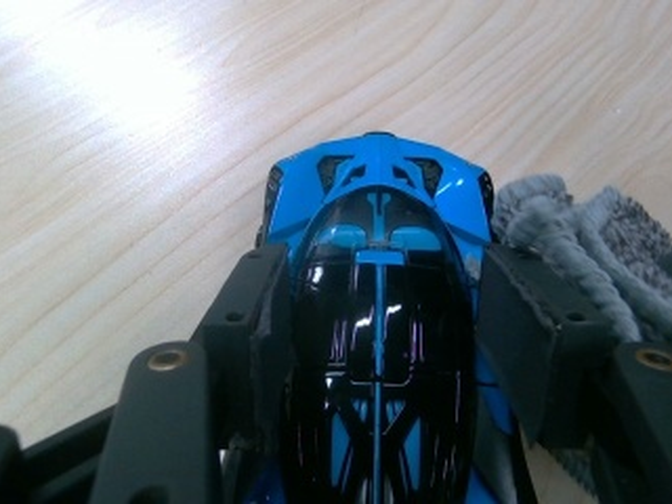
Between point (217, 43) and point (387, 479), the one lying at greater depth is point (217, 43).
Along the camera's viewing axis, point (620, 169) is 16.9 centimetres out.
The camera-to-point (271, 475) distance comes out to 8.1 centimetres.
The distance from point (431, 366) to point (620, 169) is 13.3 centimetres.
